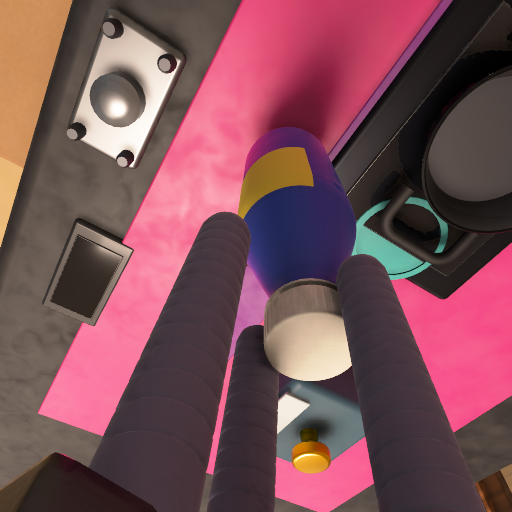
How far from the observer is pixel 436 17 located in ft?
0.824

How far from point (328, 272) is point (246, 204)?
59 mm

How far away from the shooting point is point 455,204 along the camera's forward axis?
0.304 meters

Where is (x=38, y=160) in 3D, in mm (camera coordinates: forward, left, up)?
(324, 184, 81)

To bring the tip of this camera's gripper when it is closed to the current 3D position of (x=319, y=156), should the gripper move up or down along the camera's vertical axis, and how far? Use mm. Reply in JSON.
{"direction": "up", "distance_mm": 64}

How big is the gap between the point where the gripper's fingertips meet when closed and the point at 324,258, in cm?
1.9

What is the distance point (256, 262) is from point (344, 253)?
0.037 m

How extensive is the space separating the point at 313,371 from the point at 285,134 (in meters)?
0.161

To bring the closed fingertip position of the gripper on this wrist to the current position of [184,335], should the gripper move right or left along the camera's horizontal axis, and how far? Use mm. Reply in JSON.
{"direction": "left", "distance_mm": 23}

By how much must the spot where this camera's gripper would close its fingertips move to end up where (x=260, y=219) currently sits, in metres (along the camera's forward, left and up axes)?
(0.028, 0.007, 0.024)

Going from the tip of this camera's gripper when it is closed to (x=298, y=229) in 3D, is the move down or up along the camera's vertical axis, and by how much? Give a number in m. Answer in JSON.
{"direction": "up", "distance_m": 0.019}

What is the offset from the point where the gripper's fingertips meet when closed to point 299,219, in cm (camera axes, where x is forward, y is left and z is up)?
(1.8, -0.9, 2.3)

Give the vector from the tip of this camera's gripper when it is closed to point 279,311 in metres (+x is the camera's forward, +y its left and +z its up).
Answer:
(-0.016, 0.002, -0.010)

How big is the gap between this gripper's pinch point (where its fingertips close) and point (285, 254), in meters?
0.012

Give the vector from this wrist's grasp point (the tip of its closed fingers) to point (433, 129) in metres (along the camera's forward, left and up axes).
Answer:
(0.117, -0.110, 0.093)

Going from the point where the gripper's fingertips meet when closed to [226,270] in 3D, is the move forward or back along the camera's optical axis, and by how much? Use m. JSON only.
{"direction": "back", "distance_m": 0.046}

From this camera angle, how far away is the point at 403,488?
0.063 metres

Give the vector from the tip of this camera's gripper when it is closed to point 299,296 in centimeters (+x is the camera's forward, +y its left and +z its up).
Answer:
(-1.6, -0.5, -0.5)

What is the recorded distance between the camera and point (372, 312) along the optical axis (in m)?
0.101

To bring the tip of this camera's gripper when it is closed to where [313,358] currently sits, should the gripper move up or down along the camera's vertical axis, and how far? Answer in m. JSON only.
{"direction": "down", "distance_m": 0.026}
